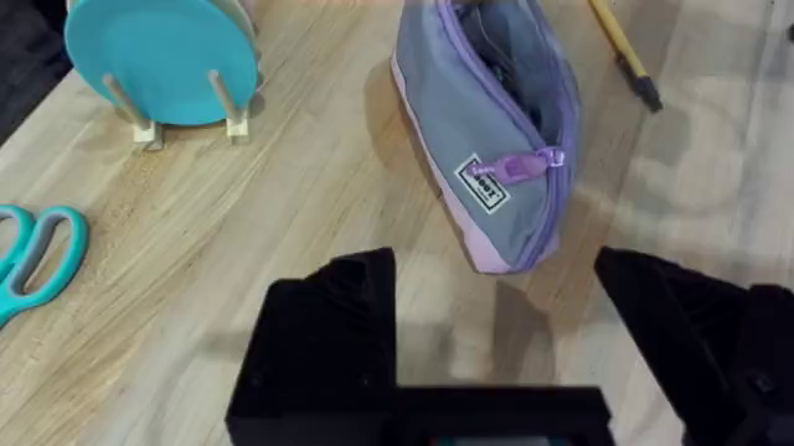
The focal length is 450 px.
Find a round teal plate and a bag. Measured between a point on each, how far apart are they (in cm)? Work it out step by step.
Round teal plate: at (155, 42), depth ≈ 29.0 cm
Bag: at (480, 68), depth ≈ 28.3 cm
Gap across the image ≈ 20.8 cm
Depth gap = 29.0 - 28.3 = 0.7 cm
Straight-line distance = √(gap across the image² + depth gap²) = √(20.8² + 0.7²) = 20.8 cm
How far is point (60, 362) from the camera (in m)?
0.298
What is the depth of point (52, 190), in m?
0.336
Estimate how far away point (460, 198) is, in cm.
31.9
